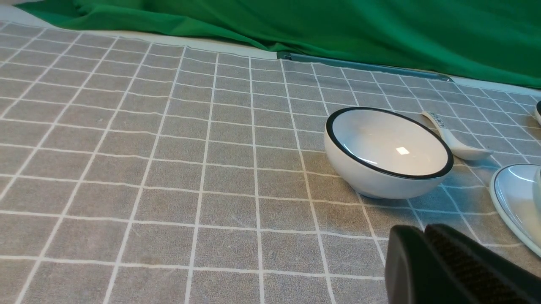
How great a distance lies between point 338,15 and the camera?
603 mm

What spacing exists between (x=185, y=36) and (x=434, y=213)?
44.4 centimetres

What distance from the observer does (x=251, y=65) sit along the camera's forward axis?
1.835ft

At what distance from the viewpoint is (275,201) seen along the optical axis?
0.33 metres

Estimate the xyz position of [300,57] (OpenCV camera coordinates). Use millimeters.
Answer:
(46, -159, 609)

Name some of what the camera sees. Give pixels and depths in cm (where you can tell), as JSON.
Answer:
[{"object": "black-rimmed bowl", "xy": [387, 152], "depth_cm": 37.6}, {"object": "small printed-handle spoon", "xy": [452, 139]}]

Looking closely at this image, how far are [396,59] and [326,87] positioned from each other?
18.2 cm

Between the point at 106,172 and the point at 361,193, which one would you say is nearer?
the point at 106,172

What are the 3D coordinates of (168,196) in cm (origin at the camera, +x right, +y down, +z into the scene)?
(-8.4, 3.3, 31.3)

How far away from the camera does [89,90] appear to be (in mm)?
427

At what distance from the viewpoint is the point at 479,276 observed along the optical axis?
87 mm

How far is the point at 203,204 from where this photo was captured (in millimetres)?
313

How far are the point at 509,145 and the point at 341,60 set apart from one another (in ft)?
0.91

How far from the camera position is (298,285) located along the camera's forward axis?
0.27m

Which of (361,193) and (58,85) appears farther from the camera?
(58,85)

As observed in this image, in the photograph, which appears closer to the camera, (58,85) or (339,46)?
(58,85)

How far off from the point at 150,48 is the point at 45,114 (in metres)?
0.21

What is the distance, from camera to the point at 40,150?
0.33 metres
